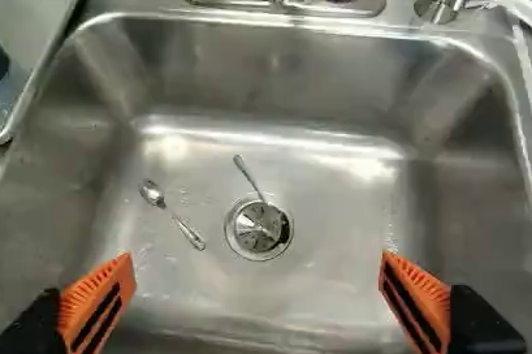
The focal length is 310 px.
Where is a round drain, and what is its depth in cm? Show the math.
Pixel: (258, 228)
Edges: (228, 216), (287, 245)
Size in pixels = √((287 - 228)² + (245 - 216)²) = 66 px
Actual size ≈ 10.9 cm
Depth = focal length × actual size / size in pixels = 310 × 10.9 / 66 = 51.2 cm
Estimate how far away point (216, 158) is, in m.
0.551
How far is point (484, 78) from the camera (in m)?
0.369
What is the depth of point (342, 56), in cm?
41.3
